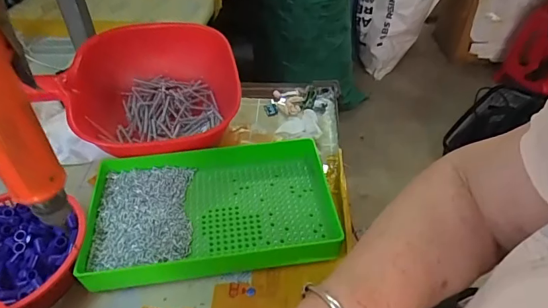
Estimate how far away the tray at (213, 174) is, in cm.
42.9
